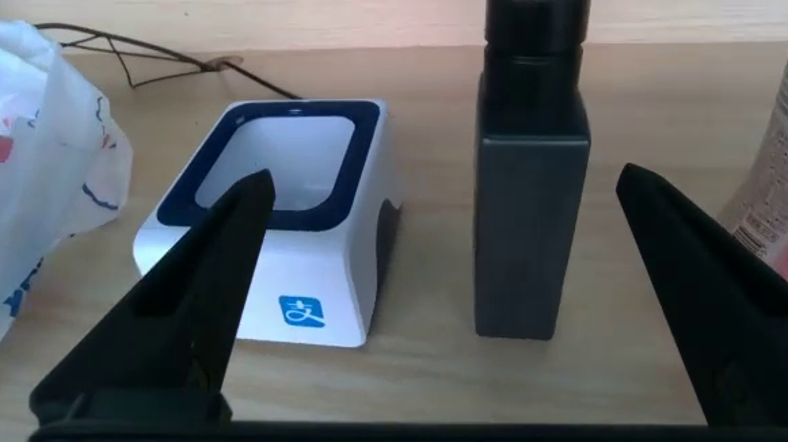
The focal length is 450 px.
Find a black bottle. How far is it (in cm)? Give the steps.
Location: (533, 126)
Edges: (477, 152), (588, 155)
Span in pixels = sqrt((588 - 477)^2 + (155 - 152)^2) = 111 px
Real span: about 3.3 cm
Depth = focal length * real span / span in pixels = 450 * 3.3 / 111 = 13.4 cm
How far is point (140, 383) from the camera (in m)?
0.063
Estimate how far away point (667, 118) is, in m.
0.323
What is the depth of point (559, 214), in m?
0.146
